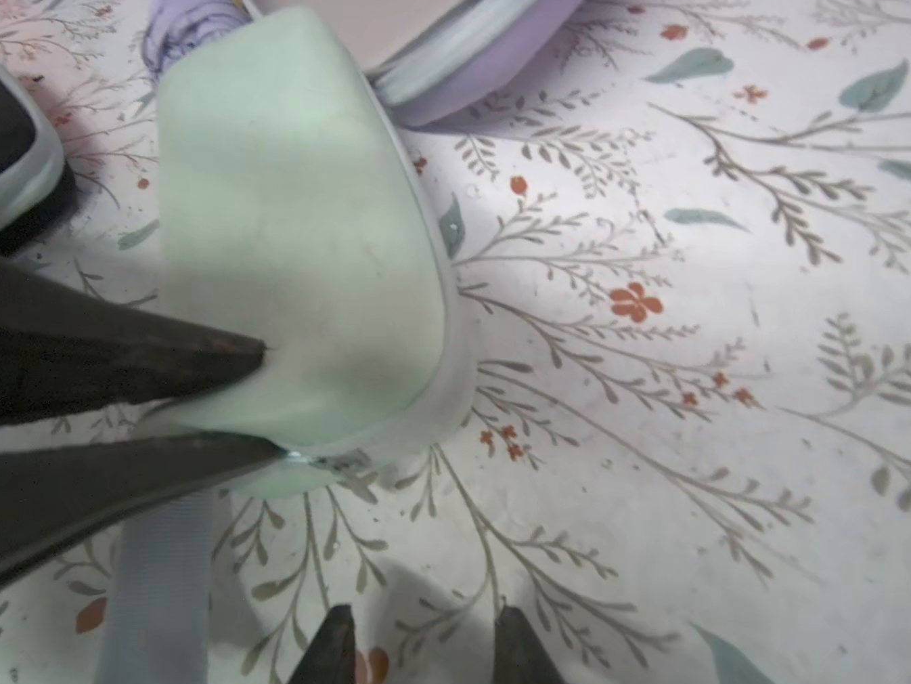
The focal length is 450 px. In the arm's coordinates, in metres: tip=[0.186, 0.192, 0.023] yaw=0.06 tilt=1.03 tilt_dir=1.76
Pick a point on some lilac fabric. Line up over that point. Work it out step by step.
Lilac fabric: pixel (197, 13)
Going straight down, the gripper lands at: (439, 640)
Error right in the picture ≈ -0.092 m
Error up in the picture ≈ 0.216 m
Picture right, in the arm's axes = (cos(yaw), sin(yaw)) = (cos(0.06), sin(0.06)) = (0.998, 0.060)
Picture up, in the arm's axes = (-sin(yaw), cos(yaw)) = (-0.060, 0.998)
Move = error right · picture right + error up · picture up = -0.092 · (0.998, 0.060) + 0.216 · (-0.060, 0.998) = (-0.105, 0.210) m
Goal = tip + move = (0.186, 0.192) + (-0.105, 0.210) = (0.081, 0.402) m
Length of the move = √((-0.105)² + 0.210²) = 0.235 m
Lined up before moving (within 0.02 m)? 0.235 ≥ 0.02, so no
